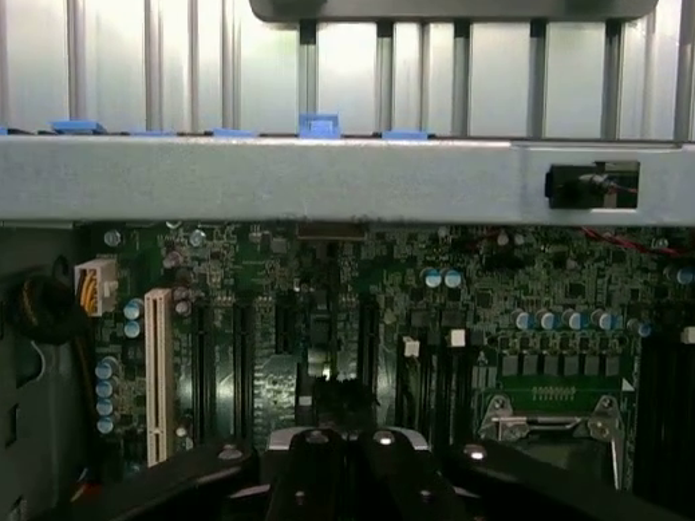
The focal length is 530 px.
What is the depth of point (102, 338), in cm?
25.9
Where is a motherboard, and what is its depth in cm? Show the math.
Position in the image: (454, 334)
Edge pixels: (96, 348), (639, 358)
Apparent size = √((639 − 96)² + (358 − 348)²) = 543 px
Real size ≈ 27.2 cm
Depth = focal length × real size ÷ apparent size = 530 × 27.2 ÷ 543 = 26.5 cm
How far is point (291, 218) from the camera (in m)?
0.107
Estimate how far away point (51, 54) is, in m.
0.266
